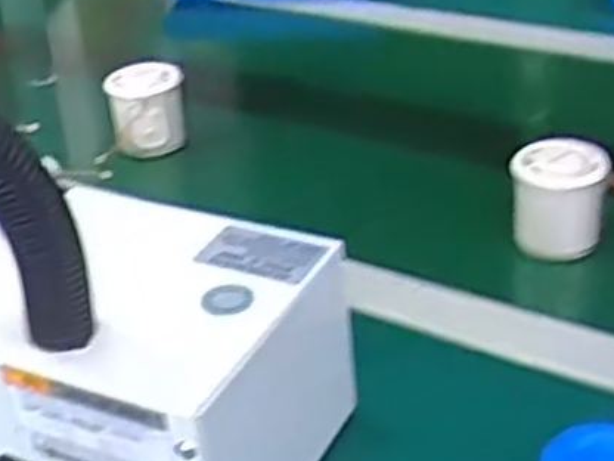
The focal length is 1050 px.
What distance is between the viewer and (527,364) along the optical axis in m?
0.562

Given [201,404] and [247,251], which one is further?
[247,251]

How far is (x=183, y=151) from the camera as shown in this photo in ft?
2.727

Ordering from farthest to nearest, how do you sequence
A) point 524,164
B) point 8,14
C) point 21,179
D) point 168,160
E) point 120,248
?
1. point 8,14
2. point 168,160
3. point 524,164
4. point 120,248
5. point 21,179

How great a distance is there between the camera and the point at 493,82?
125.0cm

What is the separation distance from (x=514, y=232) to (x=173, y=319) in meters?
0.307

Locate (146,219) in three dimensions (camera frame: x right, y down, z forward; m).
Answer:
(-0.080, -0.006, 0.530)

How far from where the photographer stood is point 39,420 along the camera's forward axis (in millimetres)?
446

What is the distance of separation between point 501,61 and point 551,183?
0.623 meters

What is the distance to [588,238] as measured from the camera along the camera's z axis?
0.665m

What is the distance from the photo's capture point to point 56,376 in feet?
1.396

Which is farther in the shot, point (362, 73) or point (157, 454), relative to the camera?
point (362, 73)

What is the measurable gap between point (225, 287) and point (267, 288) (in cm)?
1.9

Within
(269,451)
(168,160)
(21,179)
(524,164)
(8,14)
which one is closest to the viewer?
(21,179)

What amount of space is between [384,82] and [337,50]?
0.092m

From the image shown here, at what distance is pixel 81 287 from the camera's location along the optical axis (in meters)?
0.435

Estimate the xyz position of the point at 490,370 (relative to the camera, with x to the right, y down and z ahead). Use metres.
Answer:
(0.099, 0.075, 0.567)

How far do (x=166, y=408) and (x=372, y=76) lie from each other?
105.6 cm

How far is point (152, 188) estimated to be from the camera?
2.741ft

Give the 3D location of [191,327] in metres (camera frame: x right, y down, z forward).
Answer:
(-0.048, 0.040, 0.446)

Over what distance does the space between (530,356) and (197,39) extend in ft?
3.795

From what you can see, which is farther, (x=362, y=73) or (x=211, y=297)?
(x=362, y=73)

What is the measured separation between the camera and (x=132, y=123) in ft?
2.654
